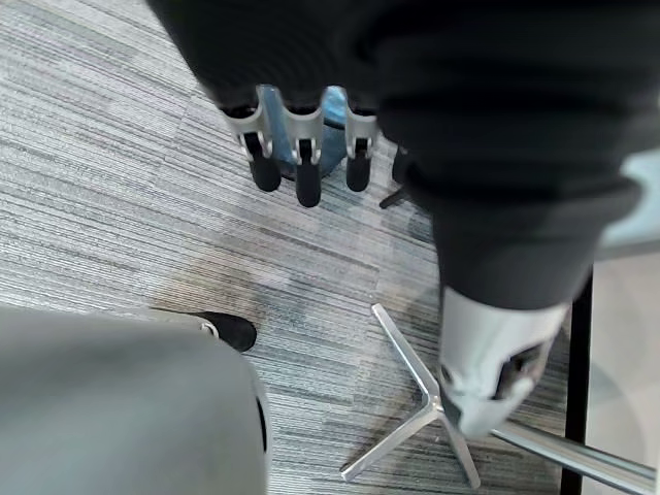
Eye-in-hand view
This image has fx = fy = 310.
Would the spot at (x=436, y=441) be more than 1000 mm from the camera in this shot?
nope
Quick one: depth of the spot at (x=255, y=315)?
581 mm
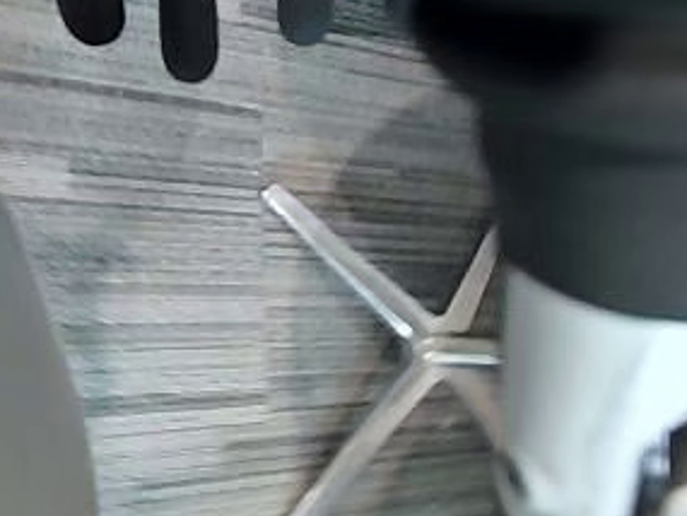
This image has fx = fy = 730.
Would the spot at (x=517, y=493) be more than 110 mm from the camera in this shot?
nope
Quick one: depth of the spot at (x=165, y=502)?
641 mm
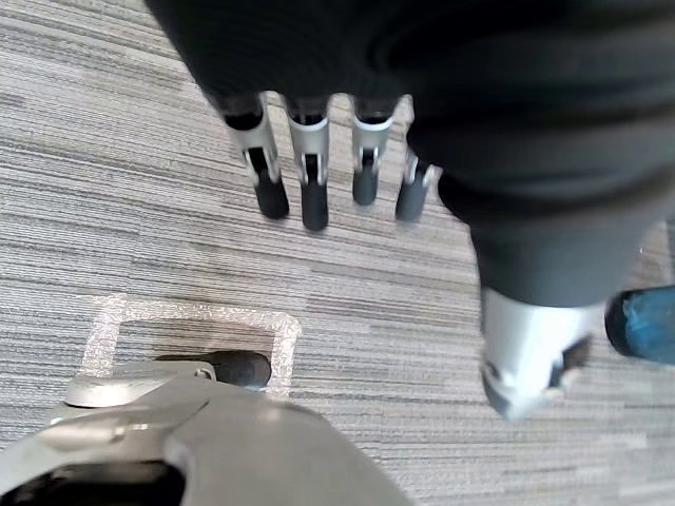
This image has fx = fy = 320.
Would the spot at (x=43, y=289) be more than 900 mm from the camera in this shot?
nope
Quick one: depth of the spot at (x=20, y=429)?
455 mm
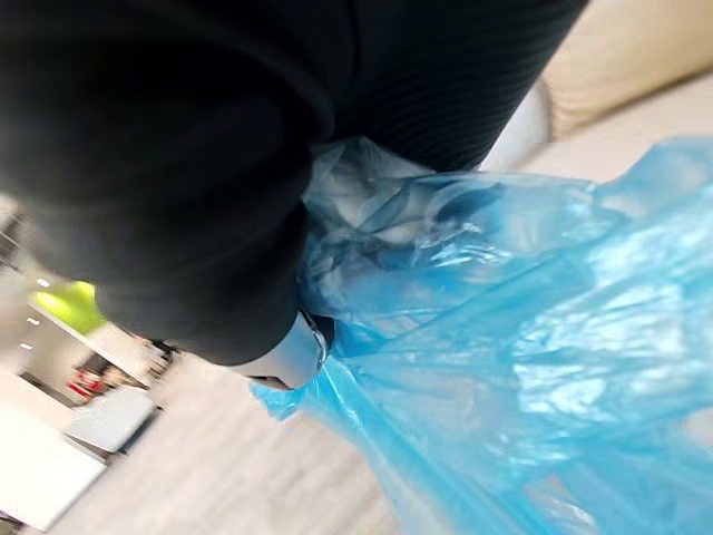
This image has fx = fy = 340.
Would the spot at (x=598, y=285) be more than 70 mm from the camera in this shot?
yep
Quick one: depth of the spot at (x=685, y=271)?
136 mm
